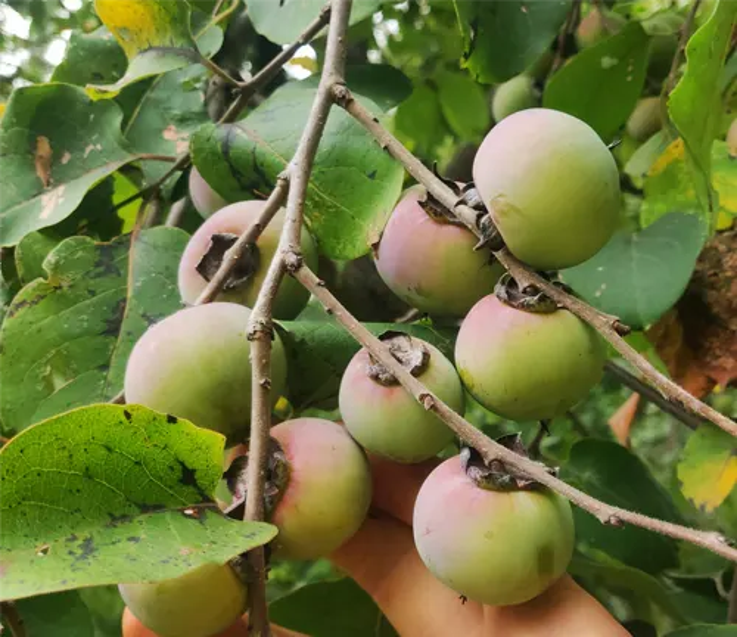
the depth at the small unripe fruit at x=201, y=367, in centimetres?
The camera is 36.1 centimetres from the small unripe fruit at x=201, y=367.
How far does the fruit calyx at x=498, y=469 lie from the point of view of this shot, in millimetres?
Approximately 340 millimetres.
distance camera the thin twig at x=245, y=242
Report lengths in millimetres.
Roughly 382 millimetres.
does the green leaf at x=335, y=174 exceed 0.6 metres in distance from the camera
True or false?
false
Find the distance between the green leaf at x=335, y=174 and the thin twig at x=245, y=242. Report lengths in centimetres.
The distance is about 4.6 centimetres.
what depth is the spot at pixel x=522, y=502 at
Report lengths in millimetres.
I'd estimate 341 millimetres.
